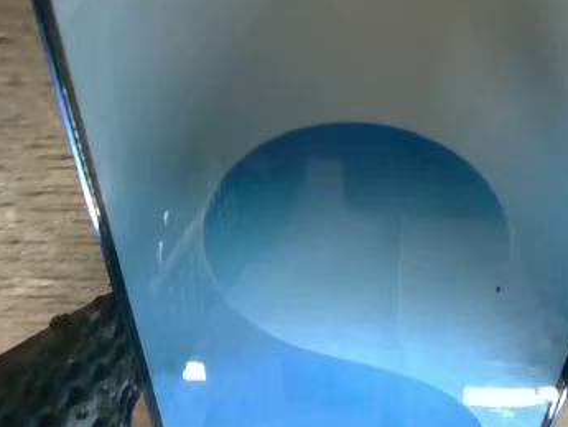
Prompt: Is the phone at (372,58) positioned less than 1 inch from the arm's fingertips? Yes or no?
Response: no

